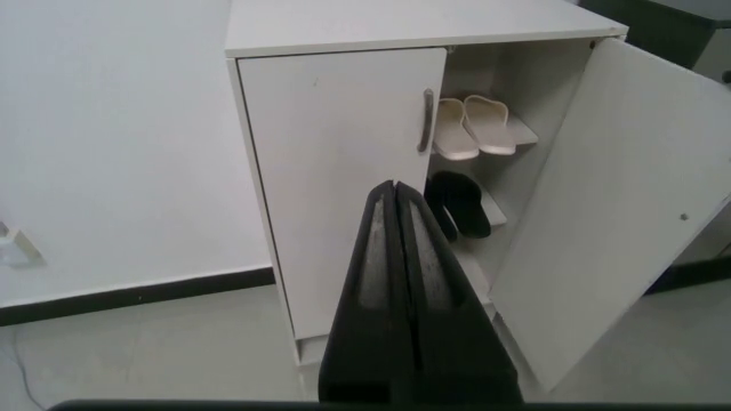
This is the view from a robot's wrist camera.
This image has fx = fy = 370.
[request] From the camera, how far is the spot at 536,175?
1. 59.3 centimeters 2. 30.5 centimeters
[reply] 1. 59.3 centimeters
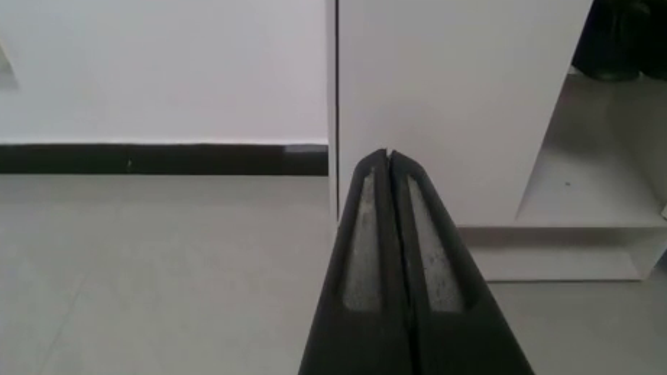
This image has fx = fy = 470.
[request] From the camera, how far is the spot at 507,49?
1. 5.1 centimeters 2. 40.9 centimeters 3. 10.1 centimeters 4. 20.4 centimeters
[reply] 2. 40.9 centimeters
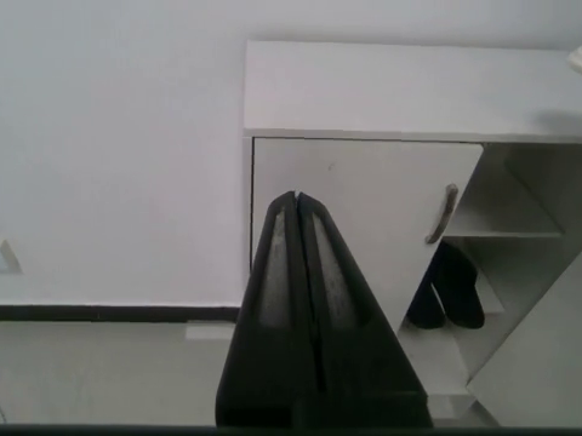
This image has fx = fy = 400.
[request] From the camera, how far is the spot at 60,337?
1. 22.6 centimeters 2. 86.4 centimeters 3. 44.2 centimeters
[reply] 2. 86.4 centimeters
